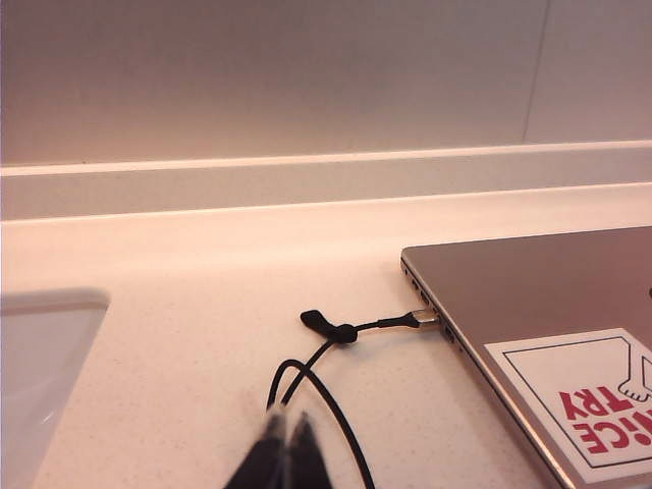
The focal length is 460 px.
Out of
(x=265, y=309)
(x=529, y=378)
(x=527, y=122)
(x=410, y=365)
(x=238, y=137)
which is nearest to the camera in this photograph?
(x=529, y=378)

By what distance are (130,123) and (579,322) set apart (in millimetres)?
431

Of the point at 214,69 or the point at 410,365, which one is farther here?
the point at 214,69

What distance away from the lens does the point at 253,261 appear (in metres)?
0.401

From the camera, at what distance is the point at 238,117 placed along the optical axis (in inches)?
18.93

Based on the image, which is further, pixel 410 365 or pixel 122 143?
pixel 122 143

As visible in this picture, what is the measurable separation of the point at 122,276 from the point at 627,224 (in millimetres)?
487

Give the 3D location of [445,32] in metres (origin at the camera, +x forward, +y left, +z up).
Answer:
(0.479, -0.114, 0.221)

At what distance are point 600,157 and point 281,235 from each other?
411mm

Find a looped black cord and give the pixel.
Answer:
[323, 392]

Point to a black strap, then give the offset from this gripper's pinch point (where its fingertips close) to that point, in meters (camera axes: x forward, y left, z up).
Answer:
[328,326], offset (0.211, -0.005, -0.016)

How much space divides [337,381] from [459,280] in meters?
0.122

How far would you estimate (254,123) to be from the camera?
1.597 feet

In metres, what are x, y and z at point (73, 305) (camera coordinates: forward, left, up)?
(0.345, 0.194, -0.044)

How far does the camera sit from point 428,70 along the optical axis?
0.495 metres

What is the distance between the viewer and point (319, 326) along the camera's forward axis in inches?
12.12

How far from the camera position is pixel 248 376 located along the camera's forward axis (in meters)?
0.272

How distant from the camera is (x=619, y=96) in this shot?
1.815 ft

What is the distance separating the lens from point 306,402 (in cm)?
25.3
